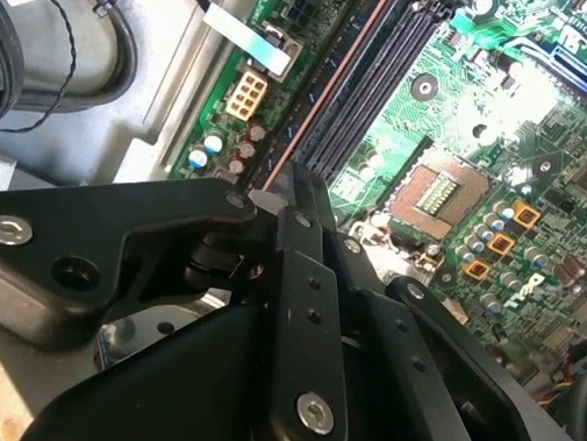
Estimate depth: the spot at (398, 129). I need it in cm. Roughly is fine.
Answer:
21
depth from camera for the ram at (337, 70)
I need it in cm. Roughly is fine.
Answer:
16
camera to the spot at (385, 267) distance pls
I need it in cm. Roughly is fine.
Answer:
24
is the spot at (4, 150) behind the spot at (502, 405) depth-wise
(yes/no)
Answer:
Yes
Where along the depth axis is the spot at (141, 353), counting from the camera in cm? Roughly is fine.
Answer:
7
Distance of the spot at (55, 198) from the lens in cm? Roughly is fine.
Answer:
8
